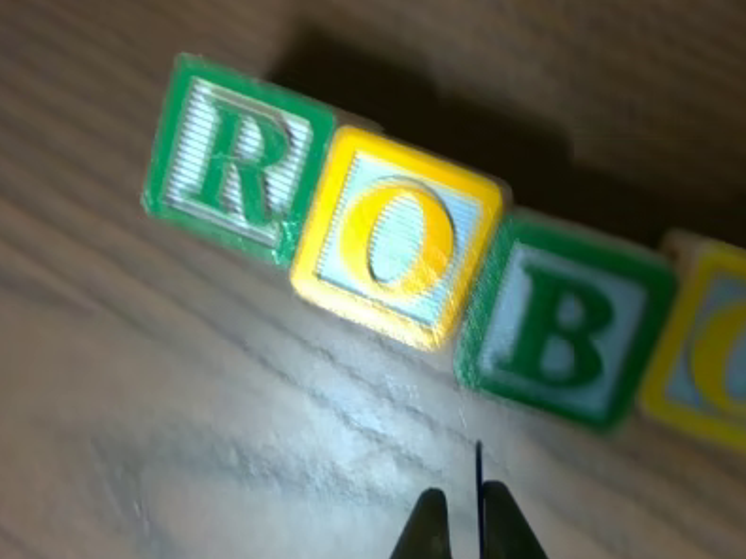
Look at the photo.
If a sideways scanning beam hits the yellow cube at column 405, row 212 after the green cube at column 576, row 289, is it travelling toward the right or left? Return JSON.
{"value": "left"}

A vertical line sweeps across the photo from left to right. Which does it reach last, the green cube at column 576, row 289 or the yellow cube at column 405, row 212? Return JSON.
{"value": "the green cube"}

